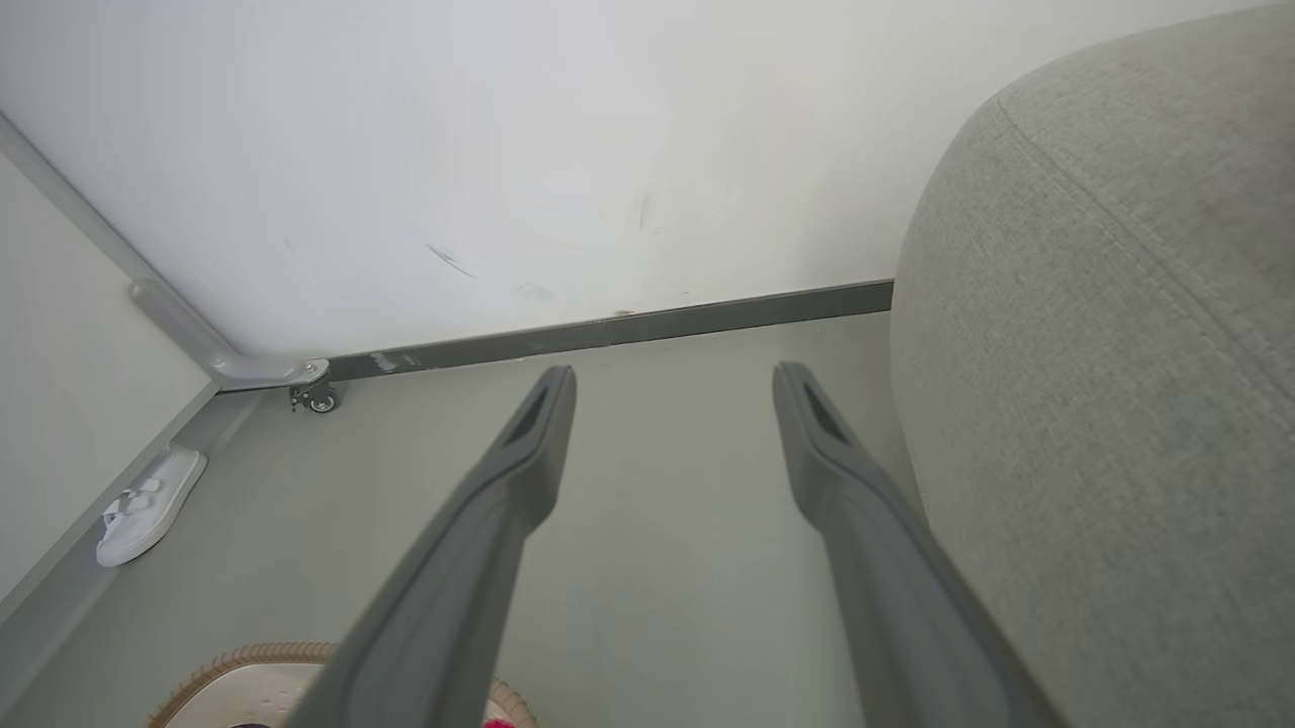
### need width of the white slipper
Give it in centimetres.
My estimate is 7.3 centimeters.

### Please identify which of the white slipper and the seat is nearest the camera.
The nearer one is the seat.

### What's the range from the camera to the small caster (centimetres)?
It's 73.1 centimeters away.

